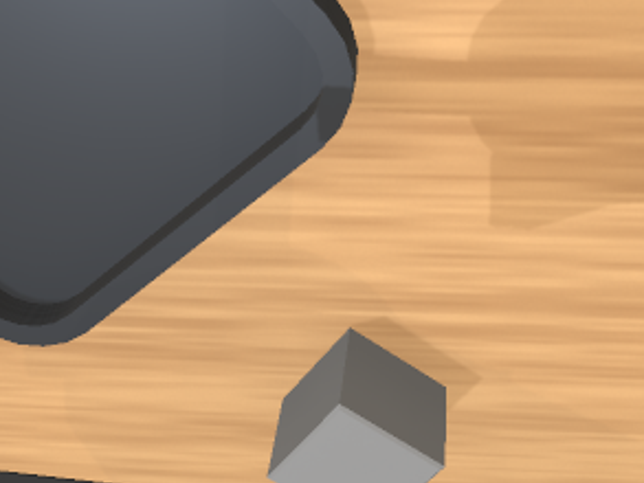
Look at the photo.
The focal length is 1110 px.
### does the camera sit more than 130 mm from the block seen at <359, 433>
[A] No
[B] Yes
B

### How far is the block seen at <359, 433> located from point <504, 203>?
[A] 61 mm
[B] 118 mm
A

### how far away is the tray seen at <47, 77> from point <427, 102>
[A] 41 mm
[B] 156 mm
[C] 80 mm
[D] 21 mm
C

### Distance from camera: which is greater, point <427, 102> or point <183, 396>?
[A] point <427, 102>
[B] point <183, 396>
B

